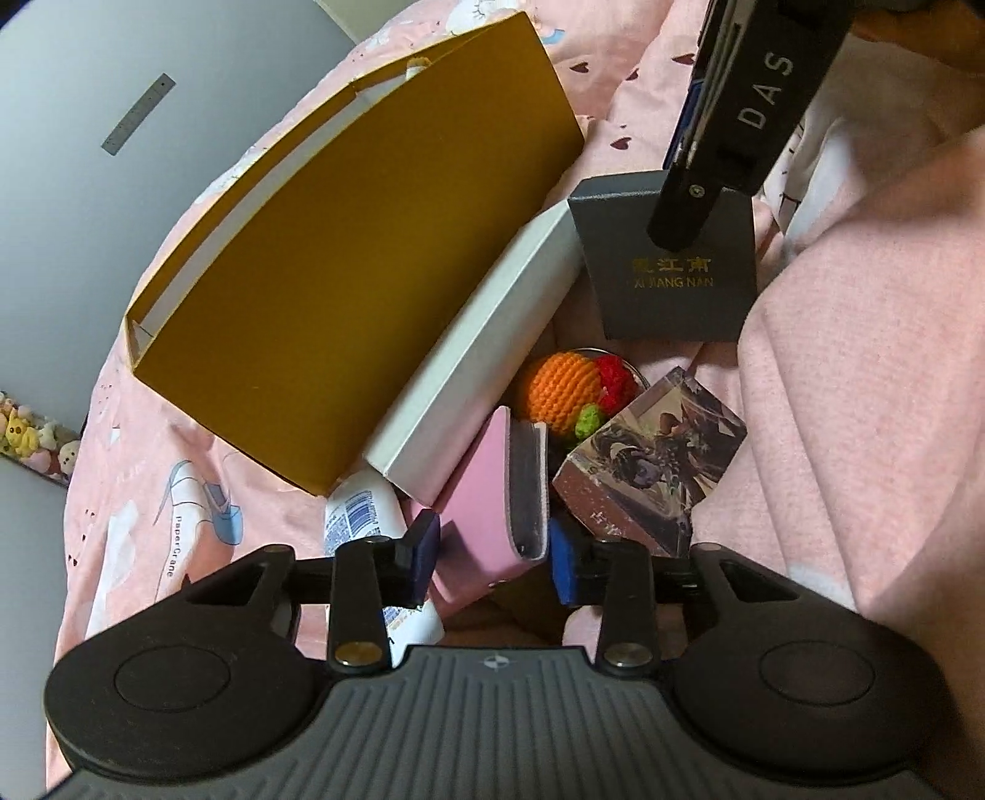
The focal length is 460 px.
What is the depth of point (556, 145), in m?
0.265
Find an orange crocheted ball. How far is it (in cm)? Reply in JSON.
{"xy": [559, 384], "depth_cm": 19.0}
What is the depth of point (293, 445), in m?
0.203
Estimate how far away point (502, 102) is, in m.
0.224
